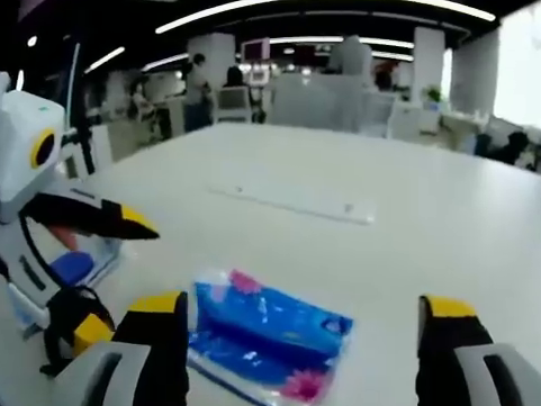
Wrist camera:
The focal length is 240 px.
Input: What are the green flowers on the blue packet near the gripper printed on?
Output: The flowers on the blue packet are pink, not green, and they are on its shiny plastic wrapping.
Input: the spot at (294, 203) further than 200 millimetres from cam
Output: yep
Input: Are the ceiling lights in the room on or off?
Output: The ceiling lights are on.
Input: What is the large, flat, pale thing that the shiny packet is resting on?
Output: It is a white tabletop.
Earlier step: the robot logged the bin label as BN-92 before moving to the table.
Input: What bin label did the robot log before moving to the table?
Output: BN-92
